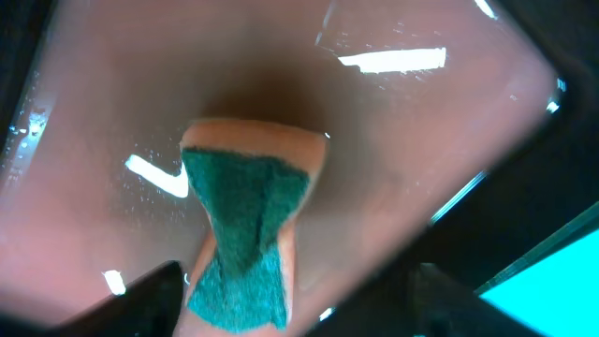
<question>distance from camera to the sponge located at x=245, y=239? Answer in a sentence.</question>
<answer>The camera sees the sponge located at x=245, y=239 at a depth of 104 millimetres.</answer>
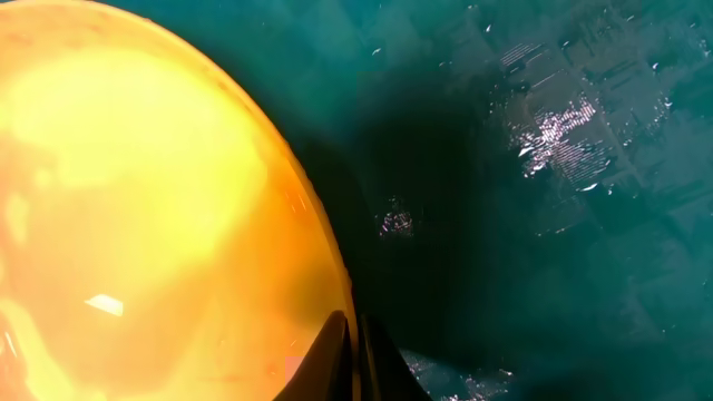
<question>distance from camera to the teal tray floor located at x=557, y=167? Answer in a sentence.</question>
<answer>The camera sees the teal tray floor located at x=557, y=167 at a depth of 84 millimetres.</answer>
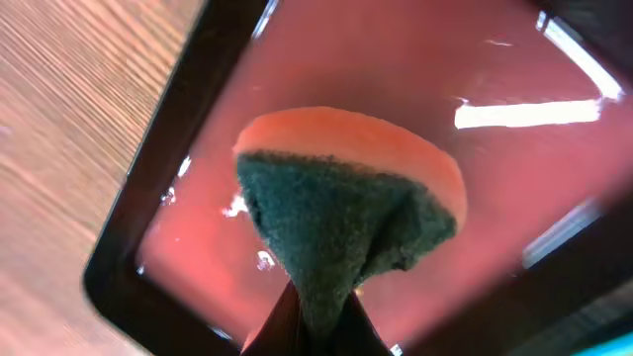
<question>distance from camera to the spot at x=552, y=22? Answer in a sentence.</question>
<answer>The camera sees the spot at x=552, y=22 at a depth of 125 millimetres.</answer>
